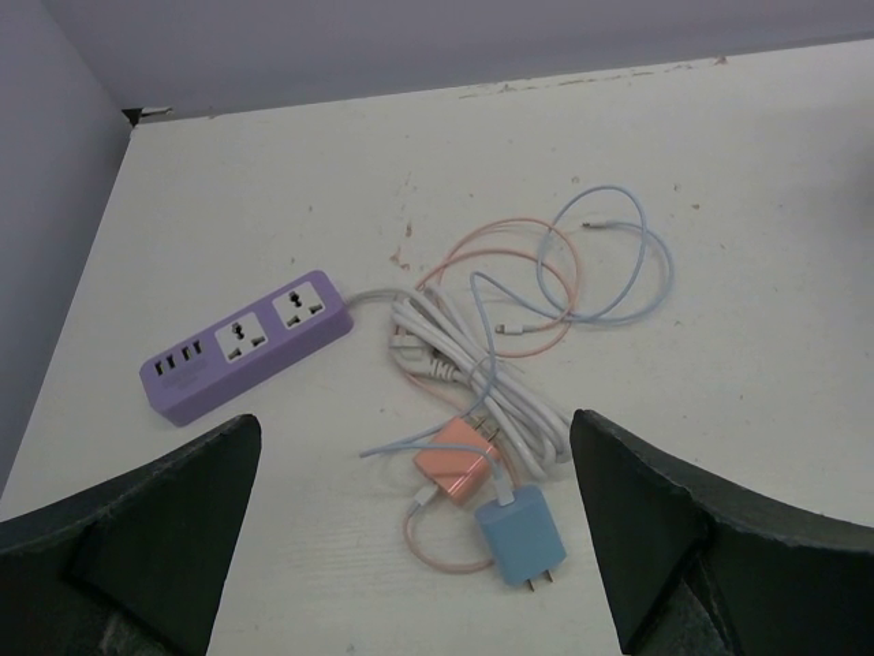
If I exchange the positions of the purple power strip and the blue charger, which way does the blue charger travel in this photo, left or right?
left
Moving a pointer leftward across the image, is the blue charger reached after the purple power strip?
no
